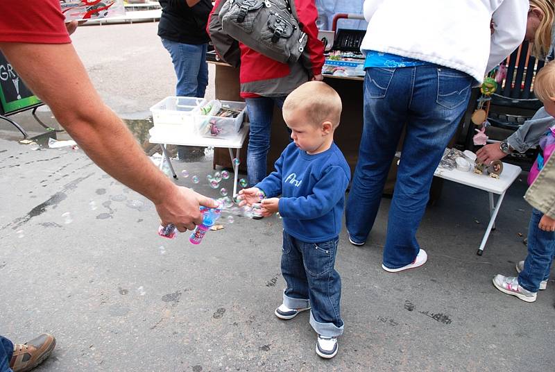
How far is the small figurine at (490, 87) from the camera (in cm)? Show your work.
Endpoints: (493, 78), (484, 95)
True size ≈ 15.0 cm
Size in pixels = sqrt((493 - 484)^2 + (95 - 78)^2) = 19 px
Focal length ≈ 420 px
Depth = focal length * true size / size in pixels = 420 * 15.0 / 19 = 331.6 cm
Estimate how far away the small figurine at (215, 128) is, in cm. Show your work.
Endpoints: (211, 120), (217, 136)
True size ≈ 14.0 cm
Size in pixels = sqrt((217 - 211)^2 + (136 - 120)^2) = 17 px
Depth = focal length * true size / size in pixels = 420 * 14.0 / 17 = 345.9 cm
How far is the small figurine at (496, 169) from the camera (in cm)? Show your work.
Endpoints: (497, 160), (497, 178)
True size ≈ 12.5 cm
Size in pixels = 178 - 160 = 18 px
Depth = focal length * true size / size in pixels = 420 * 12.5 / 18 = 291.7 cm
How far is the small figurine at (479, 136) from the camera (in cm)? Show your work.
Endpoints: (482, 127), (482, 145)
True size ≈ 14.3 cm
Size in pixels = 145 - 127 = 18 px
Depth = focal length * true size / size in pixels = 420 * 14.3 / 18 = 333.7 cm
